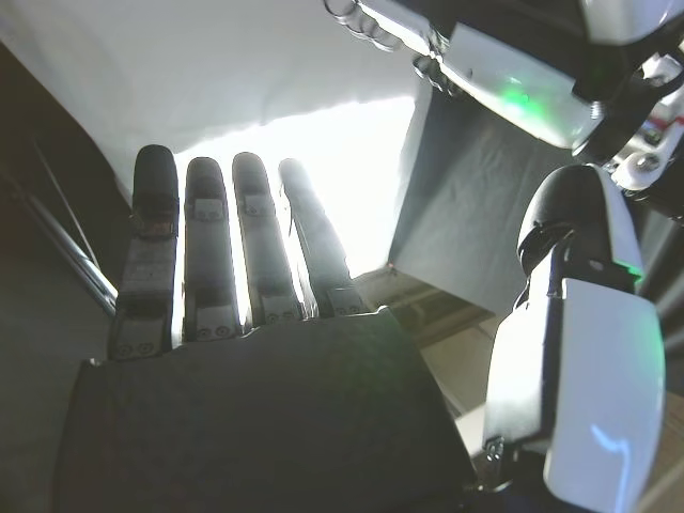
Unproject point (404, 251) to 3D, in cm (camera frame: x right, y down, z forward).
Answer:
(19.4, -7.8, 110.4)

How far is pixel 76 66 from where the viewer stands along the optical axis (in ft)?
1.288

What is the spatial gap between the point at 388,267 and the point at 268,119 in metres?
0.726

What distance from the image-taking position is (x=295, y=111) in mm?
555

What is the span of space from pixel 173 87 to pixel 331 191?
0.371 m

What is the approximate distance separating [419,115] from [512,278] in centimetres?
47.0

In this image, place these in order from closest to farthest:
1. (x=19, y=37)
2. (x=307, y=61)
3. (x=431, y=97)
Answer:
(x=19, y=37) < (x=307, y=61) < (x=431, y=97)

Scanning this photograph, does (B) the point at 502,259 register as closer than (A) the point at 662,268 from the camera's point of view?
No

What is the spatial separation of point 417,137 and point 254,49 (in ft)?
1.409

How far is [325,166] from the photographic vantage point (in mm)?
682

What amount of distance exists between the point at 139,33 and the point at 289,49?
192 mm

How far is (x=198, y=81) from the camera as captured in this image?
45.1cm

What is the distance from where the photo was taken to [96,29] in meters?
0.371

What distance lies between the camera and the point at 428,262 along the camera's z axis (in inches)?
41.63

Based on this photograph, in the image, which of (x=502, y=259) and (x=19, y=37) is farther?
(x=502, y=259)

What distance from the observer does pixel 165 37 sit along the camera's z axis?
401mm

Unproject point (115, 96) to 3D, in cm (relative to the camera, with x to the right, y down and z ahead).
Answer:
(-30.0, -23.5, 42.9)

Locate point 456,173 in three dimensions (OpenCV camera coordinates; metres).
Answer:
(0.285, -0.260, 0.860)

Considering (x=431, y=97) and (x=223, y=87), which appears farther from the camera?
(x=431, y=97)

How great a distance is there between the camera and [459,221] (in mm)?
919

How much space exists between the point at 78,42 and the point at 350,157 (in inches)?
18.14

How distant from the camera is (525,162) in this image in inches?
28.92

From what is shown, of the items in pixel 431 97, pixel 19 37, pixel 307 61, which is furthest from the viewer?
pixel 431 97
